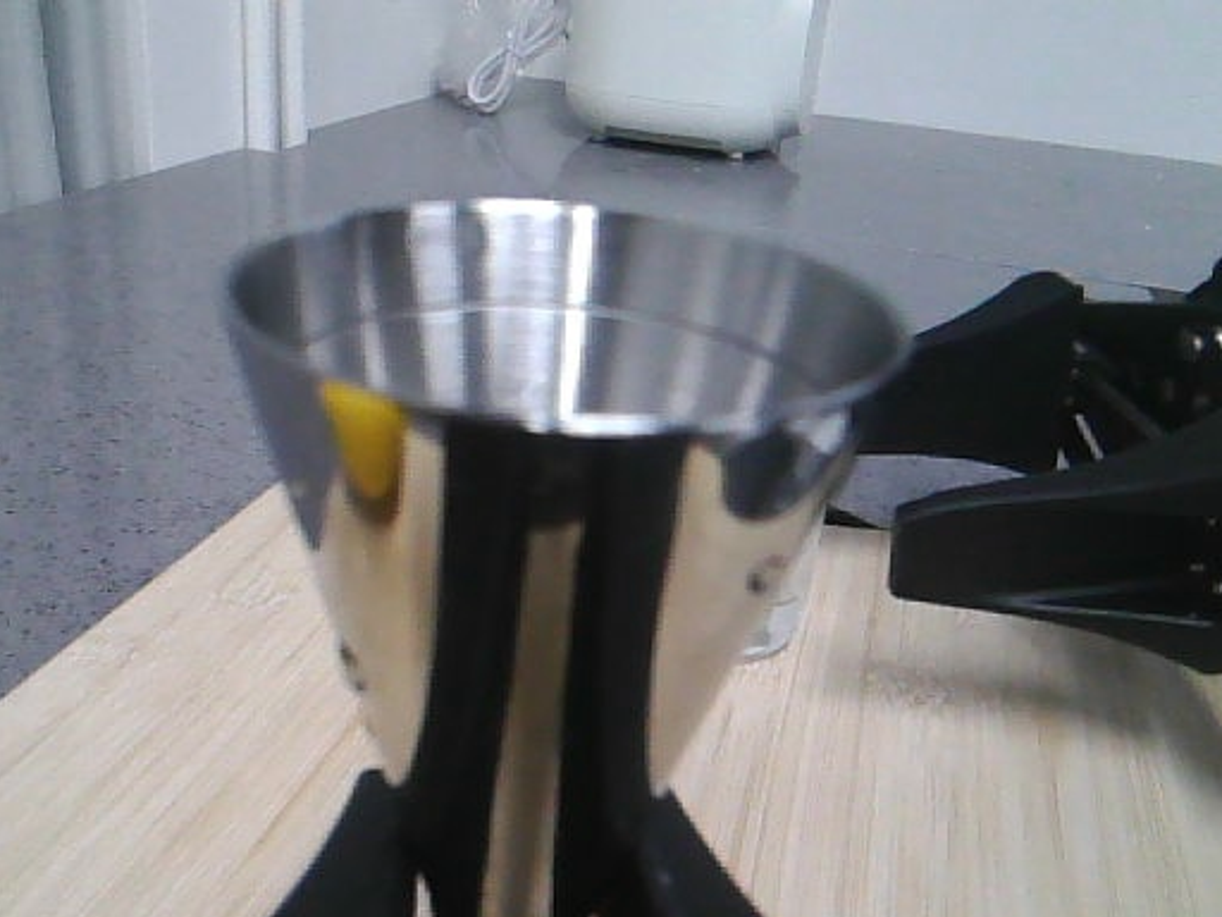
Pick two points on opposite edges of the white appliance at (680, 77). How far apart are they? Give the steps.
Real size ≈ 20.1 cm
Endpoints: (566, 77), (812, 77)
Size in pixels = 812 − 566 = 246 px
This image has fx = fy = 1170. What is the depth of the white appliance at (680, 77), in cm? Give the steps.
Depth = focal length × real size ÷ size in pixels = 1170 × 20.1 ÷ 246 = 95.6 cm
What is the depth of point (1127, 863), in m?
0.236
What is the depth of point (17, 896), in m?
0.207
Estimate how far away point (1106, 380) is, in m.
0.305
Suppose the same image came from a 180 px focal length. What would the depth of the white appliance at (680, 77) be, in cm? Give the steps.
Depth = focal length × real size ÷ size in pixels = 180 × 20.1 ÷ 246 = 14.7 cm
